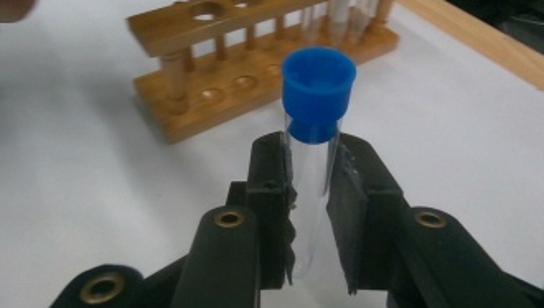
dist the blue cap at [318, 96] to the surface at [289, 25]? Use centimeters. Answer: ~32 centimeters
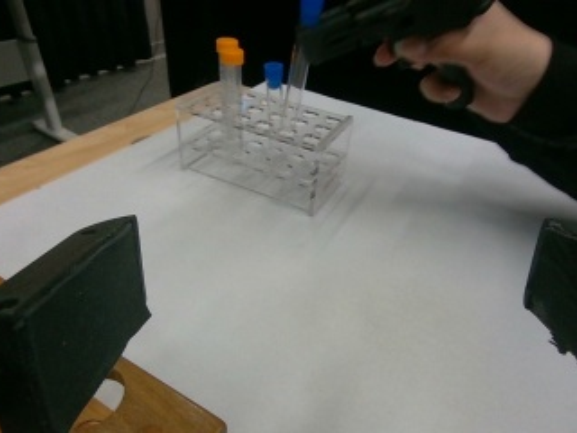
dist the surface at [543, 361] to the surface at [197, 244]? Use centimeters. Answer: ~27 centimeters
